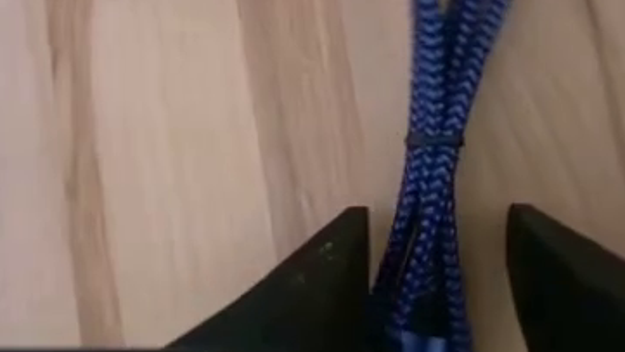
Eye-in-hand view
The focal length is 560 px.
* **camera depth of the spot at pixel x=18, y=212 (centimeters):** 13
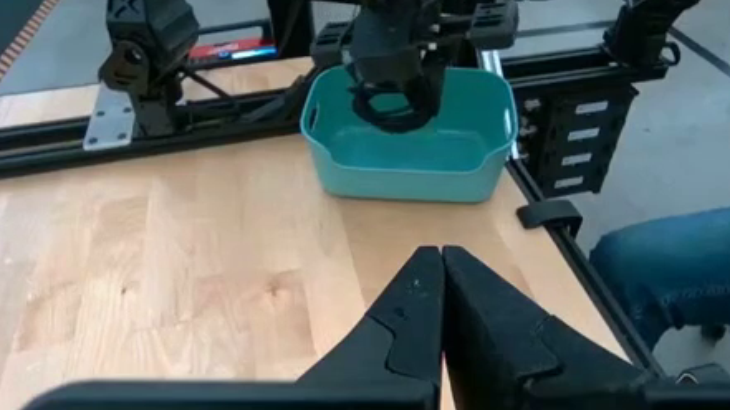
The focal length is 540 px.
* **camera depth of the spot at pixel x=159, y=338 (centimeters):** 44
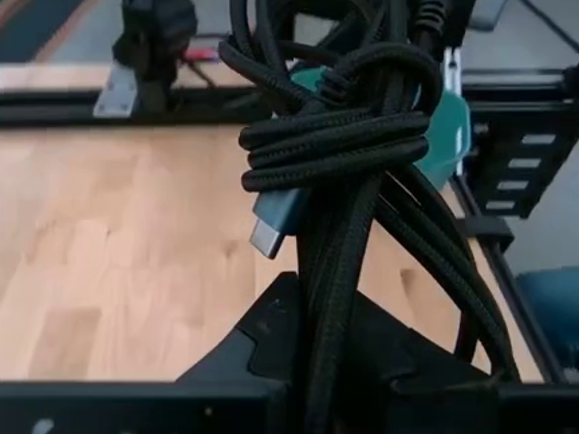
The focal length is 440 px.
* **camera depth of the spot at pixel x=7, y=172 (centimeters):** 50
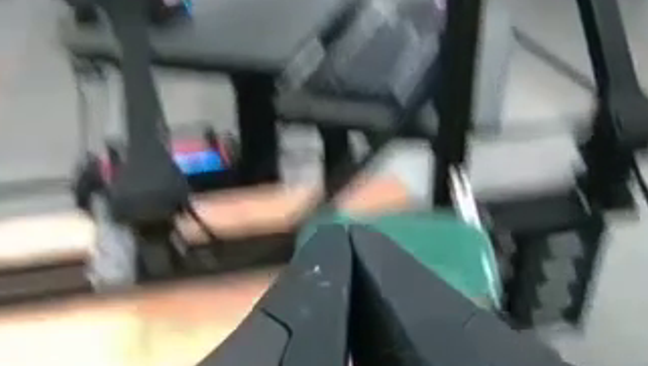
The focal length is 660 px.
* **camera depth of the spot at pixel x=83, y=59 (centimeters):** 116
